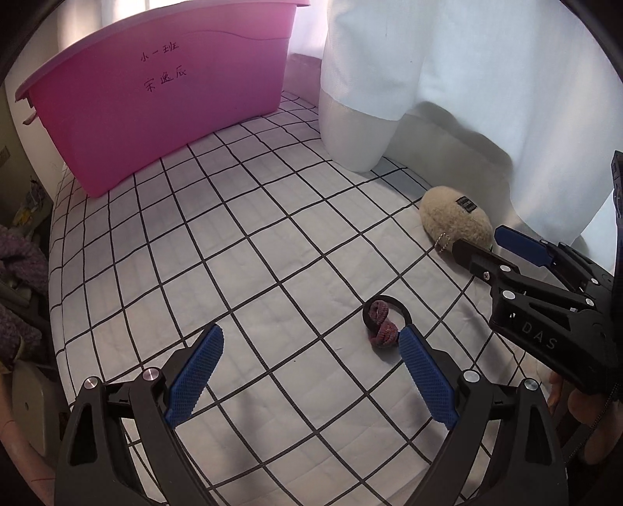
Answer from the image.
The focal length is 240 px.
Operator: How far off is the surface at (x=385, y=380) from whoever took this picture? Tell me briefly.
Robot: Close to 13.4 cm.
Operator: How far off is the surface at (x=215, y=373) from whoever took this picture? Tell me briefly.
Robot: Close to 12.7 cm.
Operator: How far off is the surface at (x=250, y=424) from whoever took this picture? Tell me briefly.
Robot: Close to 11.3 cm.
